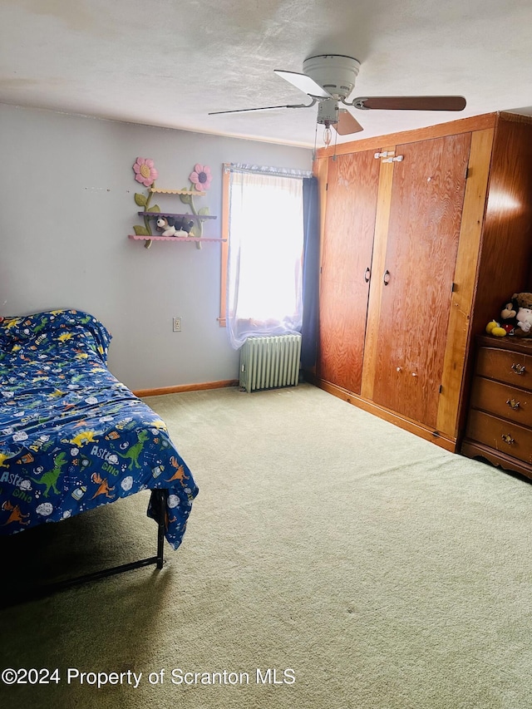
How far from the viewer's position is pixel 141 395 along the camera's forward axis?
4324mm

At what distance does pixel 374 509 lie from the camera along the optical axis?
2.72 m

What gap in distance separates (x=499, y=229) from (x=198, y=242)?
235 cm

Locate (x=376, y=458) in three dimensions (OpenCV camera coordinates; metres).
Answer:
(0.74, 0.69, 3.35)

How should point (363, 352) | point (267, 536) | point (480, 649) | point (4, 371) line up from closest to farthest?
point (480, 649) → point (267, 536) → point (4, 371) → point (363, 352)

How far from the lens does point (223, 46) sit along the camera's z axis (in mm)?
2109

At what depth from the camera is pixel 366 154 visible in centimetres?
408

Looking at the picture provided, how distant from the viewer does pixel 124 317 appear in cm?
410

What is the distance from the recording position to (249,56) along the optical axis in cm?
222

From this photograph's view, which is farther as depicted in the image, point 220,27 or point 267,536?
point 267,536

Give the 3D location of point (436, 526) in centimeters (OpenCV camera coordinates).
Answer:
(88, 88, 258)

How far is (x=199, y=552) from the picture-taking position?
2.29m

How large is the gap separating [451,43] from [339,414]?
109 inches

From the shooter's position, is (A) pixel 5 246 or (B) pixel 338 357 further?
(B) pixel 338 357

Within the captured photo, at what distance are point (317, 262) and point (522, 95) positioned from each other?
2.34 m

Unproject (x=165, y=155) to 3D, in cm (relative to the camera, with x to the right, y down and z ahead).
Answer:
(-80, -159, 402)

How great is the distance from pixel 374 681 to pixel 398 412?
2461 millimetres

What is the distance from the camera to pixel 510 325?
331 centimetres

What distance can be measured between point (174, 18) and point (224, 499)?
2.23 metres

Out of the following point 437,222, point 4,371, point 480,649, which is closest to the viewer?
point 480,649

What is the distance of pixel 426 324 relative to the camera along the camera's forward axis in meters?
3.62

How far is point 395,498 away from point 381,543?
47cm

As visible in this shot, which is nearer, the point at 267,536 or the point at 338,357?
the point at 267,536
